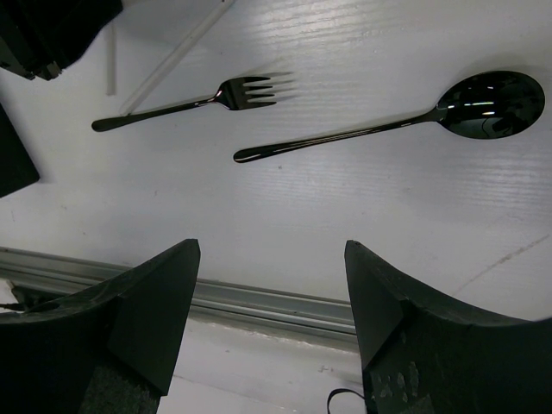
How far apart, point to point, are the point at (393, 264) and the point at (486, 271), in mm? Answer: It's about 67 millimeters.
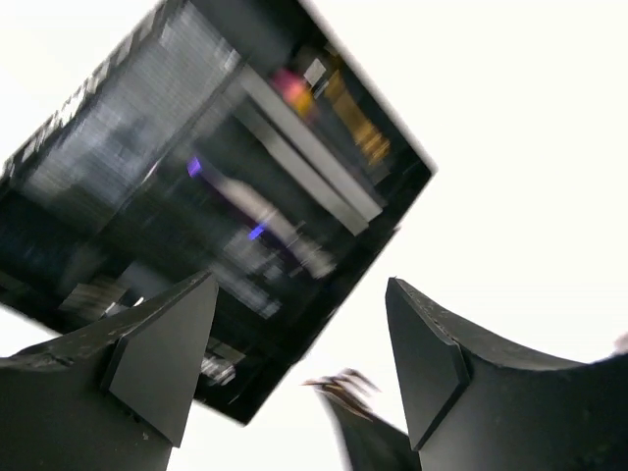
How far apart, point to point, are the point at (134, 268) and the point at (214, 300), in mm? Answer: It's about 275 millimeters.
